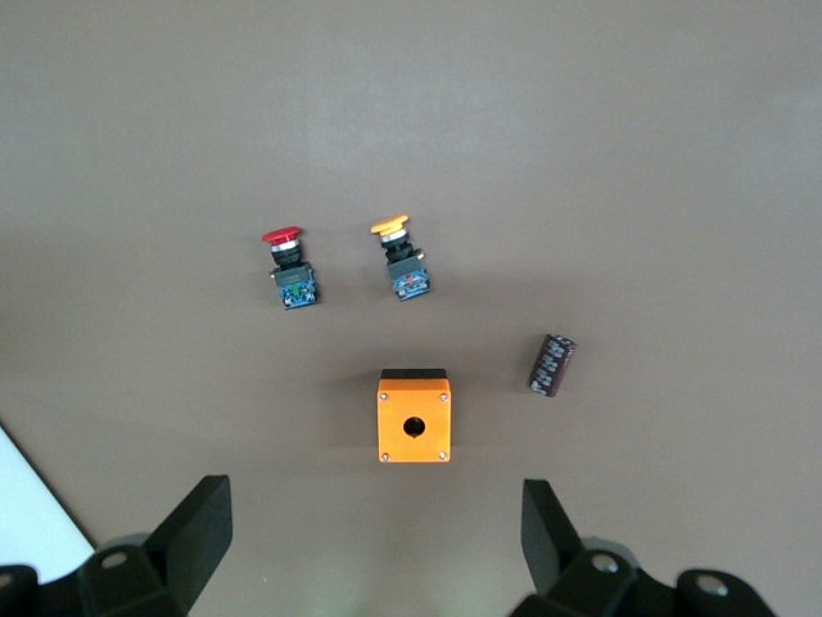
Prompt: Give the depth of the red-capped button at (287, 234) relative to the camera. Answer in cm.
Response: 47.7

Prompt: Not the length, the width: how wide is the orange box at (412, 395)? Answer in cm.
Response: 7.1

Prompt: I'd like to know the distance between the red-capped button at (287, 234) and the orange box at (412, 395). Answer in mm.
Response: 197

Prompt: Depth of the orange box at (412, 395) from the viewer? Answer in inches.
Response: 19.1

